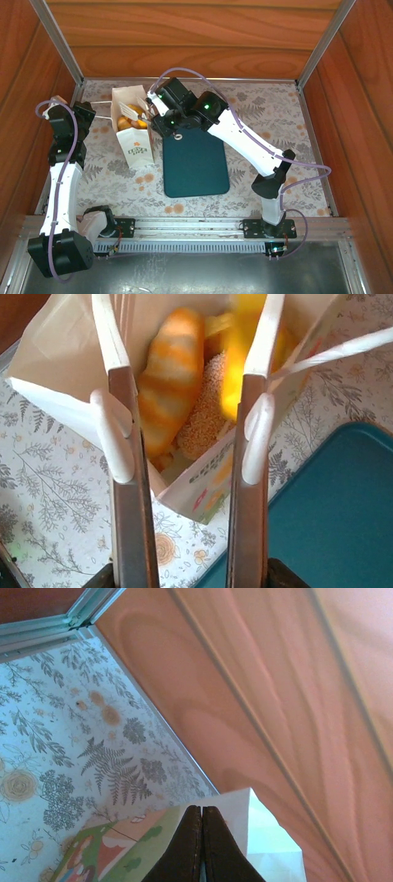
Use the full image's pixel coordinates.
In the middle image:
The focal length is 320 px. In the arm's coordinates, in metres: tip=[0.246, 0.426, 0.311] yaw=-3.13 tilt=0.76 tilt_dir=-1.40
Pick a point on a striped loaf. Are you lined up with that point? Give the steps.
Striped loaf: pixel (172, 366)
Spot straight below the gripper: (229, 563)
Gap right in the picture ≈ -0.033 m
Gap up in the picture ≈ 0.156 m
Picture right, in the arm's axes = (cos(yaw), sin(yaw)) = (cos(-3.13), sin(-3.13)) = (-1.000, -0.012)
Picture up, in the arm's axes = (-sin(yaw), cos(yaw)) = (0.012, -1.000)
Move = gap right · picture right + gap up · picture up = -0.033 · (-1.000, -0.012) + 0.156 · (0.012, -1.000) = (0.035, -0.156) m
Target = tip + move = (0.246, 0.426) + (0.035, -0.156) = (0.281, 0.270) m
Distance to move = √(0.035² + (-0.156)²) = 0.160 m
Lined up (within 0.02 m)? 0.160 ≥ 0.02, so no
